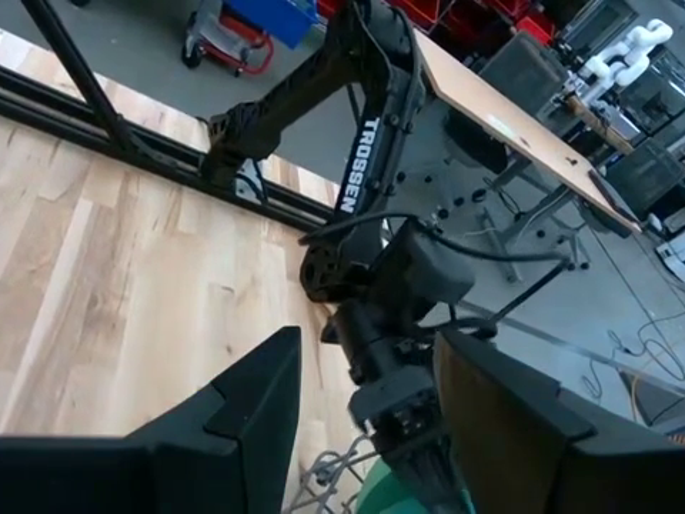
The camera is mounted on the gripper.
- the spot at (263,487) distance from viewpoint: 6.9 cm
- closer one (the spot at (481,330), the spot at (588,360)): The spot at (481,330)
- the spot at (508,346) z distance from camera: 261.4 cm
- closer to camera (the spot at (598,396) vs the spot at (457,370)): The spot at (457,370)
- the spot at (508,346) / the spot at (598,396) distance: 77.1 cm
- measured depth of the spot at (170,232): 64.3 cm
